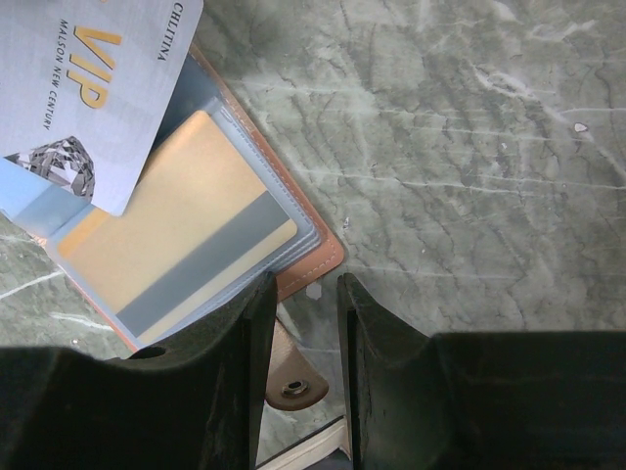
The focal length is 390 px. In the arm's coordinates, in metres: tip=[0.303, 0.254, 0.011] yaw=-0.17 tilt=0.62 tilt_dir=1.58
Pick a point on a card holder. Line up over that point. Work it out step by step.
Card holder: pixel (323, 257)
Going straight down, the gripper lands at: (312, 275)
Error right in the image: about 0.005 m
Error up in the image: about 0.008 m
Image right, in the arm's axes = (cos(yaw), sin(yaw)) = (cos(-0.17), sin(-0.17)) = (0.986, -0.169)
Image up, in the arm's axes = (-sin(yaw), cos(yaw)) = (0.169, 0.986)
Move = error right * image right + error up * image up = 0.005 * (0.986, -0.169) + 0.008 * (0.169, 0.986) = (0.006, 0.007) m
New position = tip + move = (0.303, 0.254) + (0.006, 0.007) = (0.309, 0.261) m
Length of the move = sqrt(0.006^2 + 0.007^2) = 0.009 m
Already lined up (within 0.02 m)? 0.009 < 0.02, so yes
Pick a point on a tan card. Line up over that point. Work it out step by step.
Tan card: pixel (177, 230)
Going straight down, the gripper lands at: (312, 275)
Error right in the image: about -0.049 m
Error up in the image: about 0.019 m
Image right, in the arm's axes = (cos(yaw), sin(yaw)) = (cos(-0.17), sin(-0.17)) = (0.986, -0.169)
Image up, in the arm's axes = (-sin(yaw), cos(yaw)) = (0.169, 0.986)
Move = error right * image right + error up * image up = -0.049 * (0.986, -0.169) + 0.019 * (0.169, 0.986) = (-0.045, 0.027) m
New position = tip + move = (0.303, 0.254) + (-0.045, 0.027) = (0.258, 0.281) m
Length of the move = sqrt((-0.045)^2 + 0.027^2) = 0.052 m
Already lined up (within 0.02 m)? 0.052 >= 0.02, so no
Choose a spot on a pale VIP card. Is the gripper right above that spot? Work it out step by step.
Pale VIP card: pixel (79, 88)
Going straight down, the gripper lands at: (312, 275)
Error right in the image: about -0.068 m
Error up in the image: about 0.067 m
Image right, in the arm's axes = (cos(yaw), sin(yaw)) = (cos(-0.17), sin(-0.17)) = (0.986, -0.169)
Image up, in the arm's axes = (-sin(yaw), cos(yaw)) = (0.169, 0.986)
Move = error right * image right + error up * image up = -0.068 * (0.986, -0.169) + 0.067 * (0.169, 0.986) = (-0.056, 0.078) m
New position = tip + move = (0.303, 0.254) + (-0.056, 0.078) = (0.247, 0.332) m
Length of the move = sqrt((-0.056)^2 + 0.078^2) = 0.096 m
Lined up (within 0.02 m)? 0.096 >= 0.02, so no
